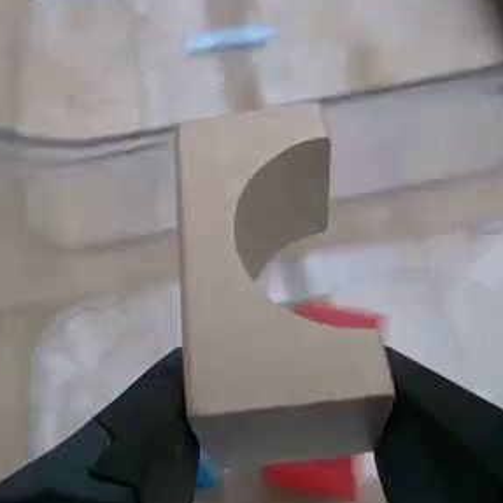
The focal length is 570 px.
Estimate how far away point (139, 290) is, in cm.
23.2
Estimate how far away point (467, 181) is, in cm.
23.7
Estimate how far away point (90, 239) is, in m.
0.241
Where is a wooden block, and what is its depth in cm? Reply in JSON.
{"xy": [288, 381], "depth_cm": 8.4}
